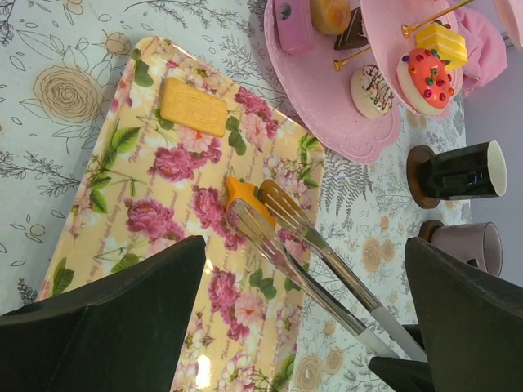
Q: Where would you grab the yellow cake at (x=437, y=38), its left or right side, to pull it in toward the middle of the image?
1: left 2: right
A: 1
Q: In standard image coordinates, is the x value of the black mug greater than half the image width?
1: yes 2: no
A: 1
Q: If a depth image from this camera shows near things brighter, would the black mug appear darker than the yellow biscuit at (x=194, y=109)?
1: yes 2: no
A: 1
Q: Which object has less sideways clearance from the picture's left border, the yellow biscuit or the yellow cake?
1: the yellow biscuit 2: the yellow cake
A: 1
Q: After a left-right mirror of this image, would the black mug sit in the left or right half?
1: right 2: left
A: 2
